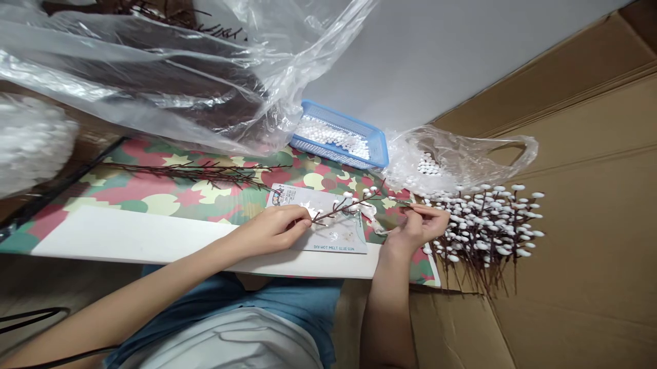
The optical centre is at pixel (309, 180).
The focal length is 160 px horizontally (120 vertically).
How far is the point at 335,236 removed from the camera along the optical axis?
0.29 m

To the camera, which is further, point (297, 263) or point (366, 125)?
point (366, 125)

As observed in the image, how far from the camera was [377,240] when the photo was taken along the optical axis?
32.9 centimetres

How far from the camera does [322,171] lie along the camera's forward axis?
0.38m

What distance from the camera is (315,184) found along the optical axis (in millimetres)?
348

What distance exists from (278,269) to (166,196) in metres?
0.22

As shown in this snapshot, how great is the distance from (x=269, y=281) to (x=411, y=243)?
0.39 metres

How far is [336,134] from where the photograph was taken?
0.45m

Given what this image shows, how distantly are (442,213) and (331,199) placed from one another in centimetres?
18.1

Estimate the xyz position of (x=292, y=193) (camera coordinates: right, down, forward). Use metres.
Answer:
(-0.032, 0.032, 0.307)

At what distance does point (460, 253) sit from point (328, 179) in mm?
385

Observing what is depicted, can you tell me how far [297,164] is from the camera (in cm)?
36.2

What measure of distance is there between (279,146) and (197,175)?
0.485ft

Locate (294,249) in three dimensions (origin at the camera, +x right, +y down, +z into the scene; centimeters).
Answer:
(-2.4, 14.6, 25.8)

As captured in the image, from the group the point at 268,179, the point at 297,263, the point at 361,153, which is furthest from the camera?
the point at 361,153

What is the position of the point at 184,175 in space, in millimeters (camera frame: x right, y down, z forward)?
(-197, -12, 253)

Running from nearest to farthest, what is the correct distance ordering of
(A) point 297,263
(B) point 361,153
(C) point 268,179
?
(A) point 297,263
(C) point 268,179
(B) point 361,153

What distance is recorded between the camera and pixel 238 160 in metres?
0.31

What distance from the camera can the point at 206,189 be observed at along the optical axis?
0.853 feet

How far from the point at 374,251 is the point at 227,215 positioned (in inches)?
11.24

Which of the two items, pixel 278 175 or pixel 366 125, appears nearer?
pixel 278 175

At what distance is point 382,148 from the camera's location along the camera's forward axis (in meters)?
0.44
